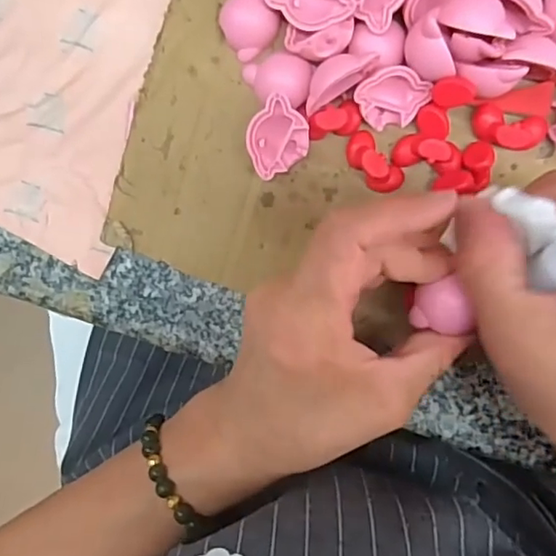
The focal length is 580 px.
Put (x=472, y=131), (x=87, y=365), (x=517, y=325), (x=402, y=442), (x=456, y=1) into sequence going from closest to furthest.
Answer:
(x=517, y=325) < (x=456, y=1) < (x=472, y=131) < (x=402, y=442) < (x=87, y=365)

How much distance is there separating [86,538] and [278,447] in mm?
98

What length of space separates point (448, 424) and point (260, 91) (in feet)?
0.604

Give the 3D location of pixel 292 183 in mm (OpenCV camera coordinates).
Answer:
(7, -46, 278)

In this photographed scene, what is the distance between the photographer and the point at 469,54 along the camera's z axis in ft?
0.821

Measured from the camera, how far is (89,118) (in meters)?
0.280

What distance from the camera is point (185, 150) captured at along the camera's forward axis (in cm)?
27.6

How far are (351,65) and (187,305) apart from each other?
5.37 inches

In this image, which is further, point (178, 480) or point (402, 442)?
point (402, 442)

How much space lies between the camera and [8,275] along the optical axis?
0.286 metres

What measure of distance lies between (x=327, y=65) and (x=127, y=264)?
0.442 feet

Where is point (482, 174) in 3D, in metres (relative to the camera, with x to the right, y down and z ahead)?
(0.092, -0.048, 0.267)

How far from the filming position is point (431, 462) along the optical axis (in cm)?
32.8

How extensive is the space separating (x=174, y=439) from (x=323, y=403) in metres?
0.081

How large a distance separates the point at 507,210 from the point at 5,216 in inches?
9.11

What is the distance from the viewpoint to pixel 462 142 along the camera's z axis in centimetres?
27.4

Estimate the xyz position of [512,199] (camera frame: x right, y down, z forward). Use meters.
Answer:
(0.086, -0.029, 0.219)

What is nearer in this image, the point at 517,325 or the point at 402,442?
the point at 517,325

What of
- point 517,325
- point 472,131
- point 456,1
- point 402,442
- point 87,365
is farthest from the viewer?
point 87,365

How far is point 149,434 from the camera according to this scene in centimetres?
26.8

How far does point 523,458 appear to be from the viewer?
0.958ft

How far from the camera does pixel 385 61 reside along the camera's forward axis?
0.857ft

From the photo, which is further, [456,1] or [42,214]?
[42,214]
